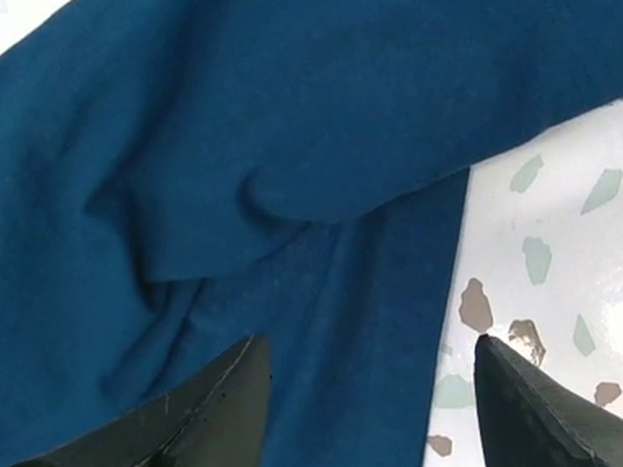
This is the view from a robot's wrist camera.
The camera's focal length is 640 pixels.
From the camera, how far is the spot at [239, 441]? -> 11.6 cm
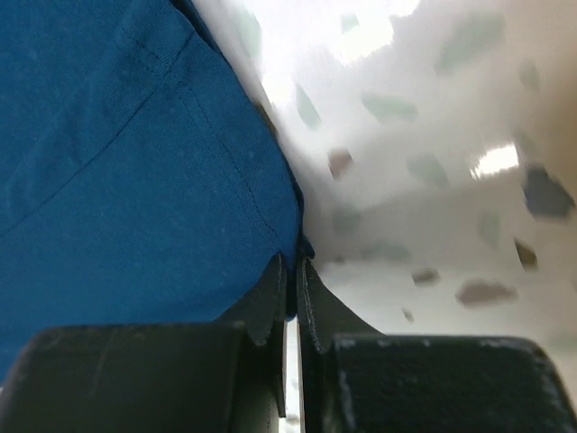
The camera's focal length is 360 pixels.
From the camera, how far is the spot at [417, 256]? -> 14.1 cm
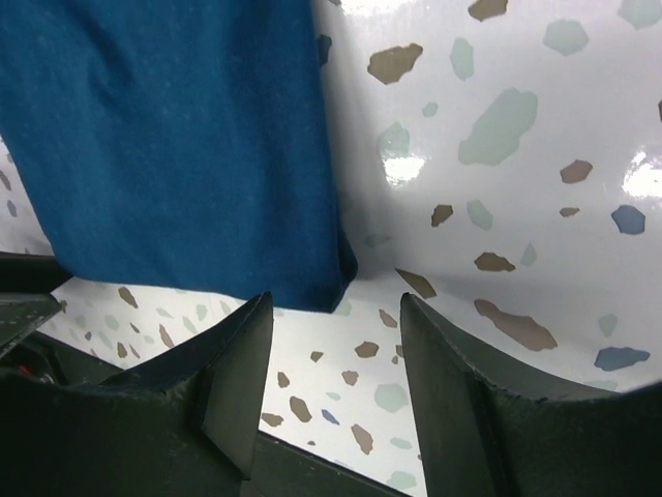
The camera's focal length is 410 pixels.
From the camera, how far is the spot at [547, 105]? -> 11.6 cm
